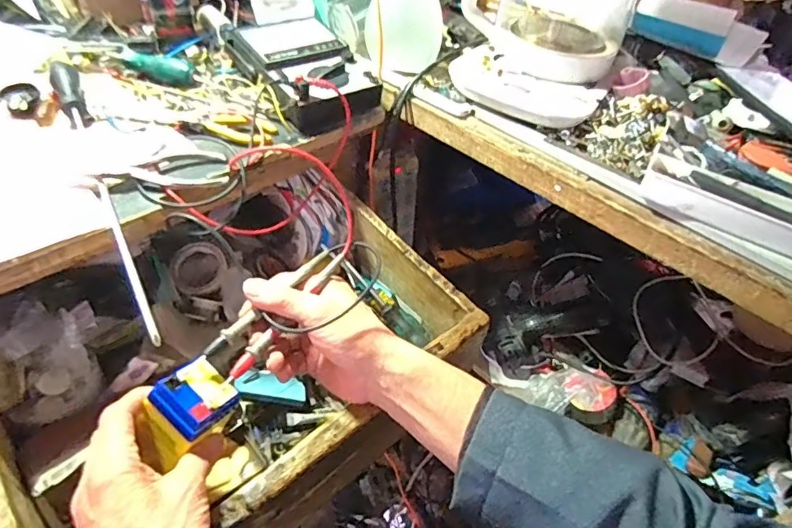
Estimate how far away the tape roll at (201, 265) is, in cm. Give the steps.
Opposite edges: (168, 266), (227, 266)
Real size ≈ 6.8 cm
Size in pixels = 227 - 168 = 59 px
Focal length ≈ 510 px
Distance from the camera = focal length × real size / size in pixels = 510 × 6.8 / 59 = 58.8 cm
